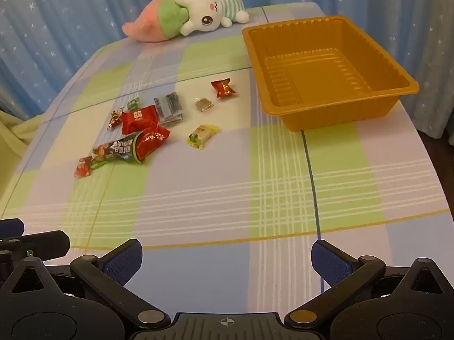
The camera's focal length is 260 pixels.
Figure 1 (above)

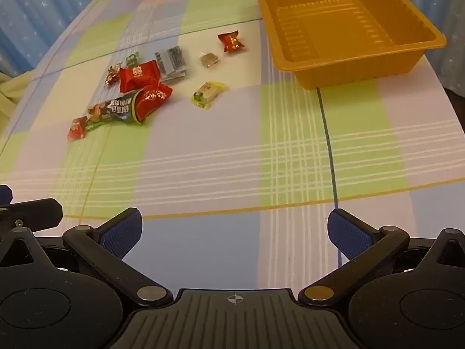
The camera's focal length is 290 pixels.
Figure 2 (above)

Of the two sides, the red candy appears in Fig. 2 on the left.
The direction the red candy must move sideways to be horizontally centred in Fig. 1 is right.
